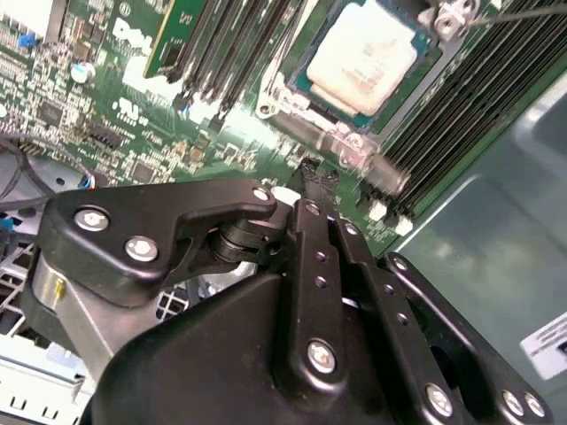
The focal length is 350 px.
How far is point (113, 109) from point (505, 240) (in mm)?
213

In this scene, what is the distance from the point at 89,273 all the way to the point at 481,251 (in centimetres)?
17.2

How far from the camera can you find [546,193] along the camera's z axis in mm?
157

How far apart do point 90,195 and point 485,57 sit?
7.38 inches

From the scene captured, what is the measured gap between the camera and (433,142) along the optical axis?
0.647ft

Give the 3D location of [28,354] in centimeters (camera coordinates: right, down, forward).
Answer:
(-13.9, 7.9, 19.1)

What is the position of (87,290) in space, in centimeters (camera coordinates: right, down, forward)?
(-3.9, 1.6, 6.9)

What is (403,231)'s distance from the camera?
0.692ft

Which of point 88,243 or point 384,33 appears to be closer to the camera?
point 88,243

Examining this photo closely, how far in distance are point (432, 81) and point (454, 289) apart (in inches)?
4.23

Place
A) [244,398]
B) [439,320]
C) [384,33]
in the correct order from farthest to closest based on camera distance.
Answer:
[384,33] > [439,320] > [244,398]

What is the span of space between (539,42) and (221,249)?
0.181 meters

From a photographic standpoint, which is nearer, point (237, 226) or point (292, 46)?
point (237, 226)

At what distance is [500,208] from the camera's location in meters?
0.175

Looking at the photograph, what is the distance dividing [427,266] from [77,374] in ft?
0.688

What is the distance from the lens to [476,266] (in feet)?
0.564

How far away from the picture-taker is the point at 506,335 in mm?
142

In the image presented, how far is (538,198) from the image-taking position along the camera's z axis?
0.159m

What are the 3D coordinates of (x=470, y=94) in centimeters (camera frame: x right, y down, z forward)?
(9.9, -6.1, 18.2)

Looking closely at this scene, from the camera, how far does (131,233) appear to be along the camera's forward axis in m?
0.073

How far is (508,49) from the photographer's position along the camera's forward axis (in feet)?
0.560

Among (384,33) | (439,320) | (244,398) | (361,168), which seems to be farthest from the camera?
(361,168)

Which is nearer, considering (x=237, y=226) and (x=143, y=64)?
(x=237, y=226)
